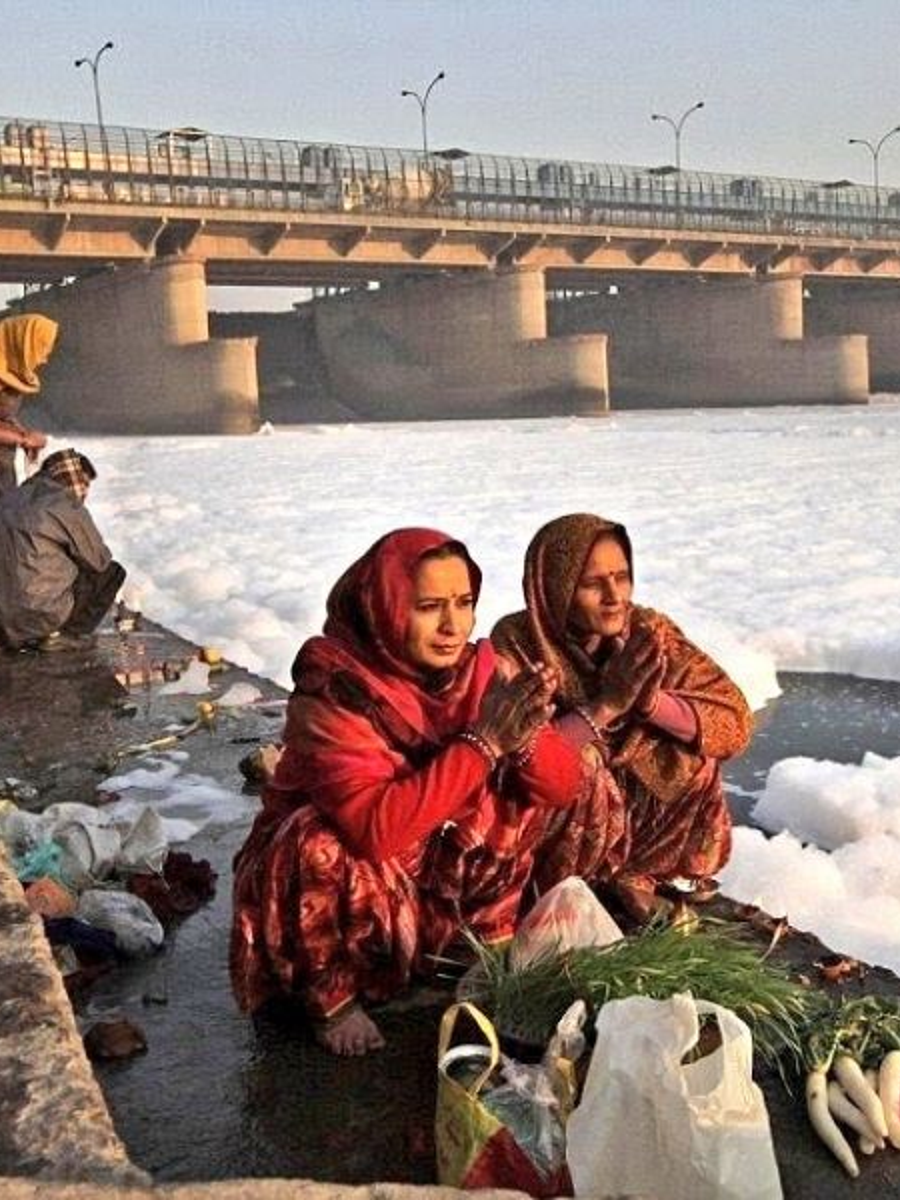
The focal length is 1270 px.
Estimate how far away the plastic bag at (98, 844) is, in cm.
322.9
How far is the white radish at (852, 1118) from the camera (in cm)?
202.1
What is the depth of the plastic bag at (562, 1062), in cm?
187.2
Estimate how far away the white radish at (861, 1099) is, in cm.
205.1
